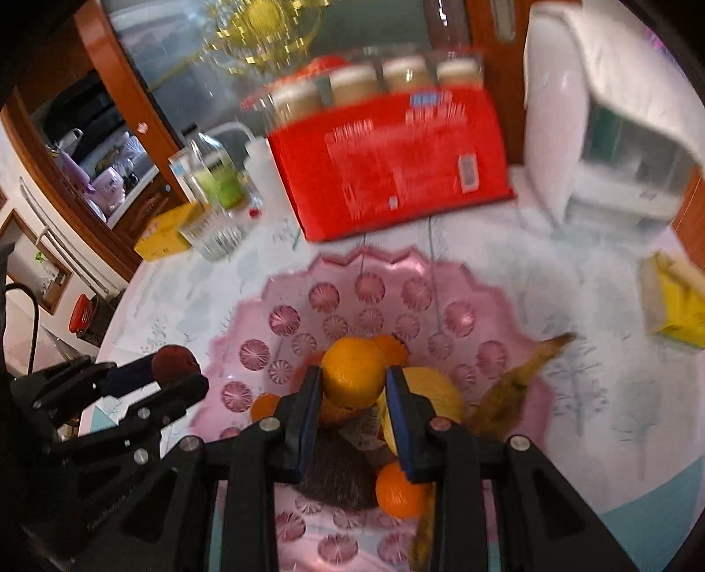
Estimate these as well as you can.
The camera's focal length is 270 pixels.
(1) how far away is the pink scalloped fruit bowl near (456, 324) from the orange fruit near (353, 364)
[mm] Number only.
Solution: 129
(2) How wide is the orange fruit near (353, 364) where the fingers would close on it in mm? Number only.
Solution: 28
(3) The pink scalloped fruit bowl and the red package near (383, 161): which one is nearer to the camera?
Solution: pink scalloped fruit bowl
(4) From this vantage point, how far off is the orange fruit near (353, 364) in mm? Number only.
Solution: 114
